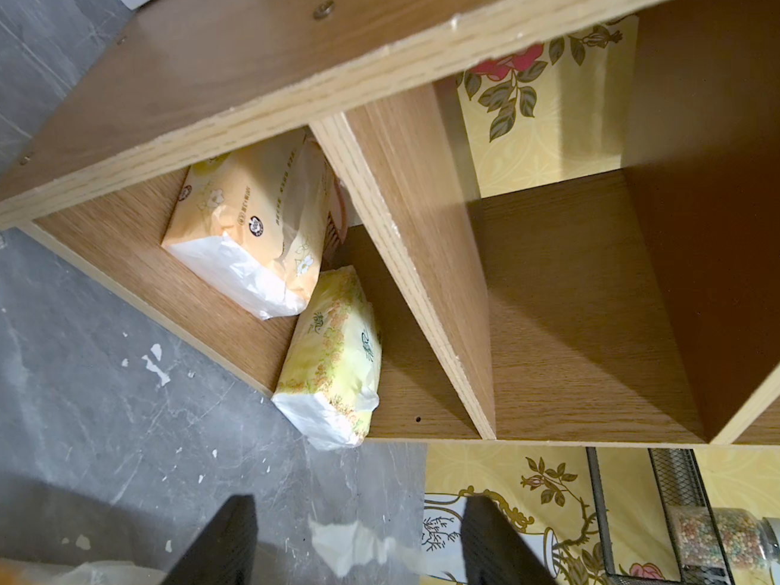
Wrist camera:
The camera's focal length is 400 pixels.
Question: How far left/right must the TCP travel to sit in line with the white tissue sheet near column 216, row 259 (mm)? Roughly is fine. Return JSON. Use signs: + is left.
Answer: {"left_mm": 78}

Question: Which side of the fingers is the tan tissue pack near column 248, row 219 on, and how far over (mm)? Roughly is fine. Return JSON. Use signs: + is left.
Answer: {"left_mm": 60}

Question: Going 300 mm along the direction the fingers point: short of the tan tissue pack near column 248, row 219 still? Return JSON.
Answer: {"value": false}

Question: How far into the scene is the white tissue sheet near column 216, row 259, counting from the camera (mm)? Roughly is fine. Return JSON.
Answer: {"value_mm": 230}

